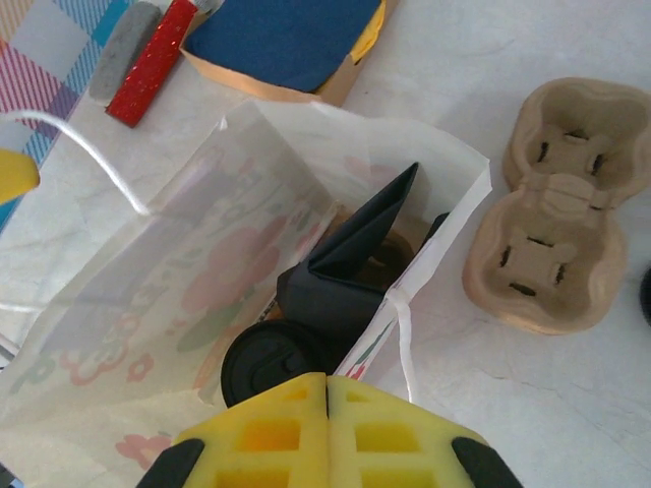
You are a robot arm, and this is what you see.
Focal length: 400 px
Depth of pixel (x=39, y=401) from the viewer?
approximately 202 mm
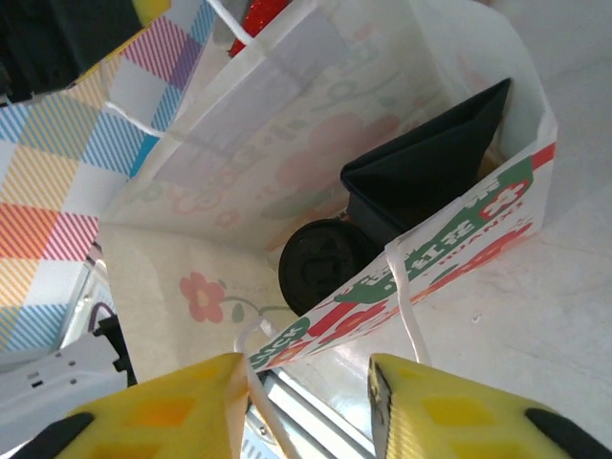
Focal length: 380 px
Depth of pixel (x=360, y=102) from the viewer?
approximately 253 mm
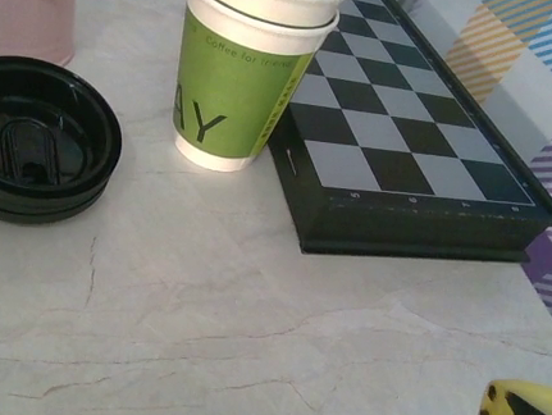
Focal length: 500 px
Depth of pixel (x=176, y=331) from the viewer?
approximately 242 mm
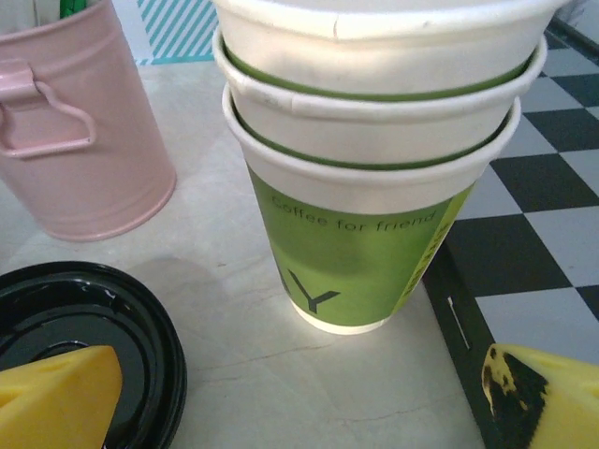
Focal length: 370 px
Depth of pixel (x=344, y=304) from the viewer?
approximately 146 mm
